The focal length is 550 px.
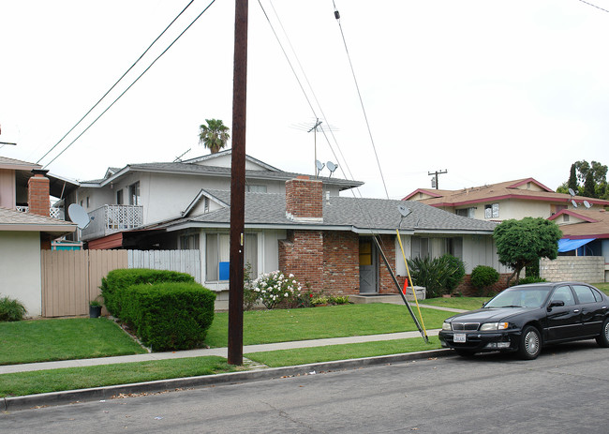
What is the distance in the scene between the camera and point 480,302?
21.2m

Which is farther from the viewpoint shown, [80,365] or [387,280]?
[387,280]

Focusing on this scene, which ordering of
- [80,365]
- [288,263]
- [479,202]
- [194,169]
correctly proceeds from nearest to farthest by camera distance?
[80,365] < [288,263] < [194,169] < [479,202]

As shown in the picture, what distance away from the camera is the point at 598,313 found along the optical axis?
12.0m

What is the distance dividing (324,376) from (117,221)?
739 inches

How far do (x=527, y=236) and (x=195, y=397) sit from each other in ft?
59.1

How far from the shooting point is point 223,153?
30.1 meters

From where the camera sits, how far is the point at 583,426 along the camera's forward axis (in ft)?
20.2

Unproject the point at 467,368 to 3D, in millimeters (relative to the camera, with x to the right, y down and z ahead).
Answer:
(2976, 2763, 10055)

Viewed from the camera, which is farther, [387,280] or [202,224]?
[387,280]

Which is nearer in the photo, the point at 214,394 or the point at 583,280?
the point at 214,394

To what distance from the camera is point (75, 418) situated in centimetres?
716

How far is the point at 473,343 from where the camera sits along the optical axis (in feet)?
34.8

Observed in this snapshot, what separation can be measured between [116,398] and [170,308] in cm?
329

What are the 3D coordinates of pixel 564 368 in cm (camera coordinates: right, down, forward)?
(456, 266, 969)

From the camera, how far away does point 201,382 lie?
30.1ft

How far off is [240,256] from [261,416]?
367cm

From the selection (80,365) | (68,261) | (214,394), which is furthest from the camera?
(68,261)

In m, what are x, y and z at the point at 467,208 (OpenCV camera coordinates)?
(13.04, -0.67, 44.06)

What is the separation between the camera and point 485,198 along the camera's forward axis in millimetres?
41406

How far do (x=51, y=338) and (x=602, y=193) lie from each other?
196 ft

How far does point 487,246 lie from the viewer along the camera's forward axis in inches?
999

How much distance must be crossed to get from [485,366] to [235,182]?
576cm
